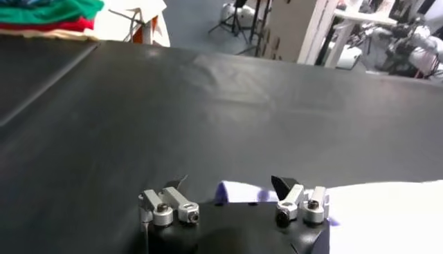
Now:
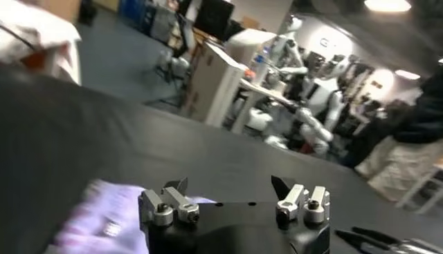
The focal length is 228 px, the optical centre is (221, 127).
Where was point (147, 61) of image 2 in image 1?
[212, 18]
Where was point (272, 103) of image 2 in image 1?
[366, 32]
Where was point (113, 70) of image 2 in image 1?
[184, 35]
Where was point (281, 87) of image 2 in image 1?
[387, 6]
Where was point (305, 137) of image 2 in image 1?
[416, 64]
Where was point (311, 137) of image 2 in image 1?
[425, 64]
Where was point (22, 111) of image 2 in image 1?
[170, 81]
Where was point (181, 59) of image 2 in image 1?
[244, 7]
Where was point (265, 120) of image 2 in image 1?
[353, 55]
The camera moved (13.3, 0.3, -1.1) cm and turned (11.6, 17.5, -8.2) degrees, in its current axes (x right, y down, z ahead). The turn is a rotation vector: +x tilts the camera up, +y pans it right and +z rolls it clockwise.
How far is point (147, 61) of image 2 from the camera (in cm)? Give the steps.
Same point in image 1: (212, 18)
Lens distortion: small
Without the rotation = (212, 18) rotated by (-11.6, -17.5, 8.2) degrees = (155, 62)
Parallax in x = 155 - 147 = 8 px, too small to triangulate
Estimated depth ~ 377.3 cm
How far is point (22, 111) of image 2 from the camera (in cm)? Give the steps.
Same point in image 1: (170, 81)
Lens distortion: small
Without the rotation = (170, 81) rotated by (-11.6, -17.5, 8.2) degrees = (96, 113)
Parallax in x = 96 - 22 = 74 px
Pixels from centre = 96 - 221 = -125 px
Depth = (focal length * move right - pixels from centre * move ahead) / parallax = (228 * 13.3 - (-125) * (-1.1)) / 74 = (3032.4 - 137.5) / 74 = 2894.9 / 74 = 39.1 cm
